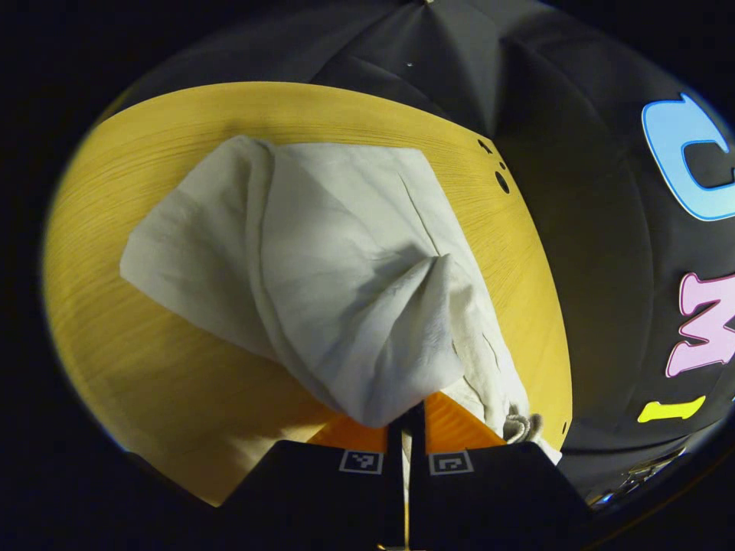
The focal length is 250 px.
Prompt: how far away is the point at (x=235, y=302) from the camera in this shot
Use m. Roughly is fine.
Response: 0.12

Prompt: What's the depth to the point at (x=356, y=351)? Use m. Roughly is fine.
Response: 0.13

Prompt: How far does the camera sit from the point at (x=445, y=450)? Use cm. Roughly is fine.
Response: 6

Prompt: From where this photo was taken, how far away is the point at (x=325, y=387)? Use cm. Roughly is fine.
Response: 12

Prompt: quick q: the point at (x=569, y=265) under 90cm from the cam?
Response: Yes

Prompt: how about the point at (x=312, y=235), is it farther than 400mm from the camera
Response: No

